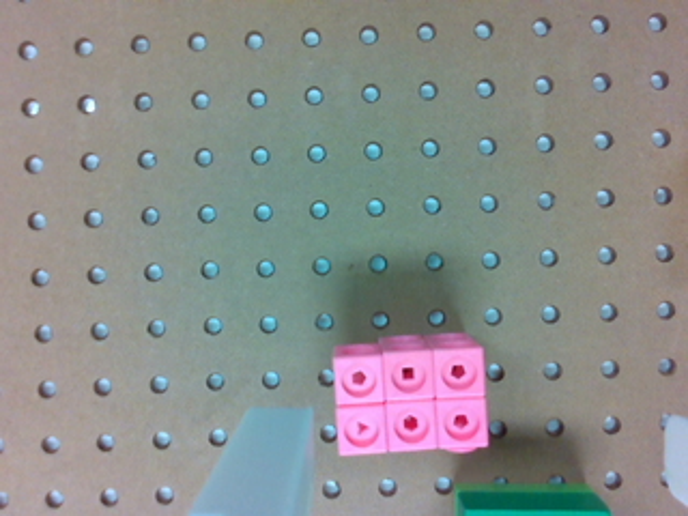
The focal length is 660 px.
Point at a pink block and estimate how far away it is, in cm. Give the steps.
Position in the image: (362, 428)
Opposite edges: (359, 405), (363, 452)
Apparent size = sqrt((363 - 359)**2 + (452 - 405)**2) = 47 px
Actual size ~ 1.8 cm
Depth = focal length * actual size / apparent size = 660 * 1.8 / 47 = 25.3 cm
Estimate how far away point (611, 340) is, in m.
0.289
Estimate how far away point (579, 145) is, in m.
0.286
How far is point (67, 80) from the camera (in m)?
0.288
